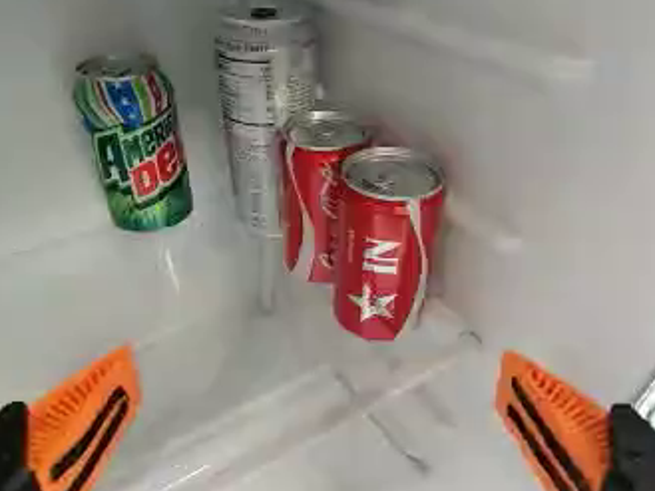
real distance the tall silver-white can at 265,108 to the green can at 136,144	9 cm
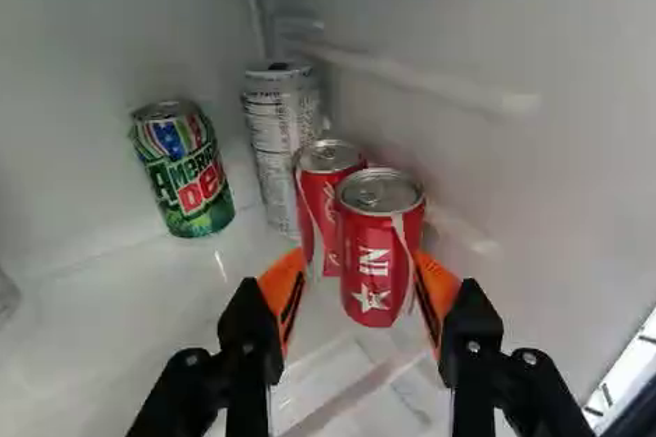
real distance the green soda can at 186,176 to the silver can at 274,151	8 cm
